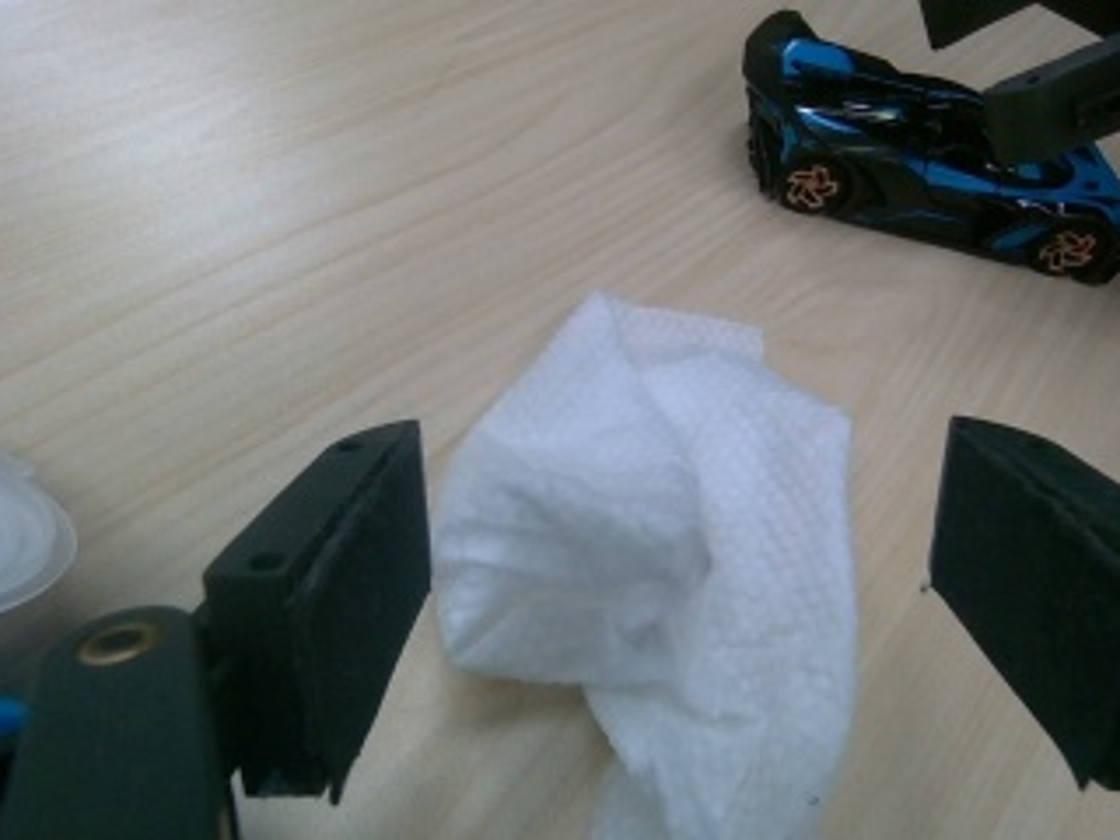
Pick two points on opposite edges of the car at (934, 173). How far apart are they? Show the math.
Real size ≈ 13.5 cm
Edges: (747, 90), (1118, 255)
Apparent size = √((1118 − 747)² + (255 − 90)²) = 406 px
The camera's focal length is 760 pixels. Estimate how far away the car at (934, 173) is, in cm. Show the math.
Distance = focal length × real size ÷ apparent size = 760 × 13.5 ÷ 406 = 25.3 cm
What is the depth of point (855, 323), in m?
0.231
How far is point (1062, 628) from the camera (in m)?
0.077
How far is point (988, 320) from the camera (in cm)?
24.2
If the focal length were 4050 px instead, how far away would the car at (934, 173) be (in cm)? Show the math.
Distance = focal length × real size ÷ apparent size = 4050 × 13.5 ÷ 406 = 134.7 cm
